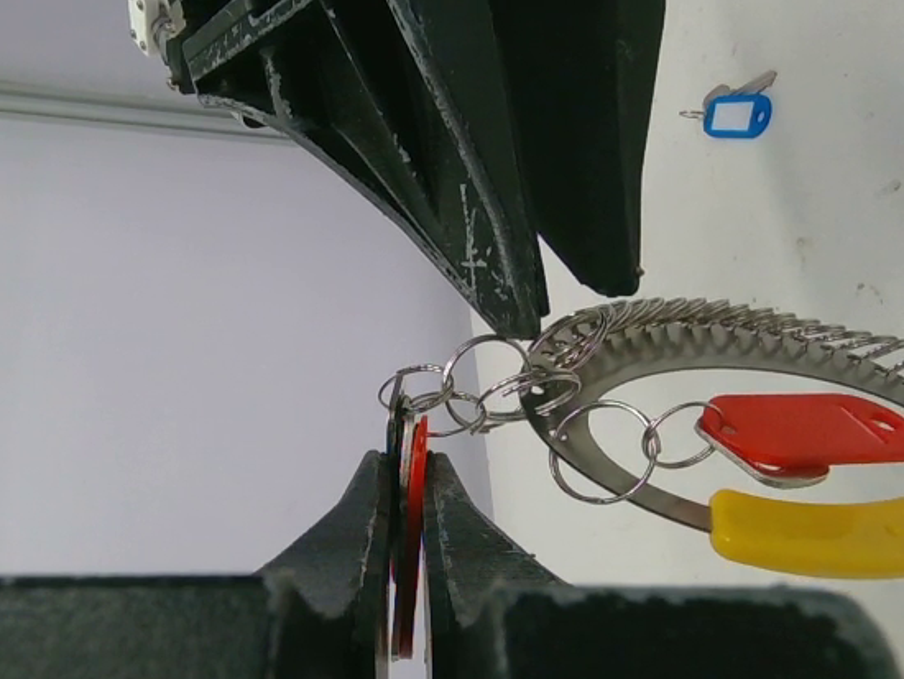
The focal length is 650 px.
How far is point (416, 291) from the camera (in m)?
0.820
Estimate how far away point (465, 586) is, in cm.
7.4
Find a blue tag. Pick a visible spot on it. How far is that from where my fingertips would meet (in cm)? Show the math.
Where the fingertips would meet: at (415, 466), depth ≈ 14.9 cm
Blue tag: at (737, 114), depth ≈ 35.4 cm
Ahead = object depth − fingertip depth = 35.4 − 14.9 = 20.5 cm
Right of the fingertips ≈ 17.8 cm
Down from the fingertips ≈ -17.0 cm
Straight-line distance = √(ahead² + right² + down²) = √(20.5² + 17.8² + (-17.0)²) = 32.0 cm
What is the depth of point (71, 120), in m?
0.792
